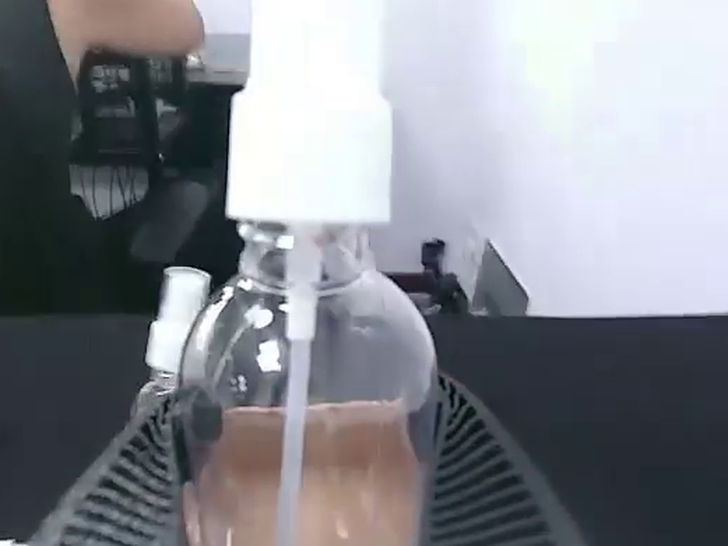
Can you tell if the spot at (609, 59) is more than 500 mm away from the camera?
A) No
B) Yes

B

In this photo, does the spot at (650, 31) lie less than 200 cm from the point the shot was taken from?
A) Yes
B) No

A

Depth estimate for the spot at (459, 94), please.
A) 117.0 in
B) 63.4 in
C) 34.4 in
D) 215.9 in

B

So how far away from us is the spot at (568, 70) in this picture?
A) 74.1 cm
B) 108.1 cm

B

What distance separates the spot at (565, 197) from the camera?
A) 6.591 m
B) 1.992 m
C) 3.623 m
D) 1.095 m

D

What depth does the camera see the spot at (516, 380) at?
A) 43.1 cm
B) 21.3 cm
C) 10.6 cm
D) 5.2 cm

A

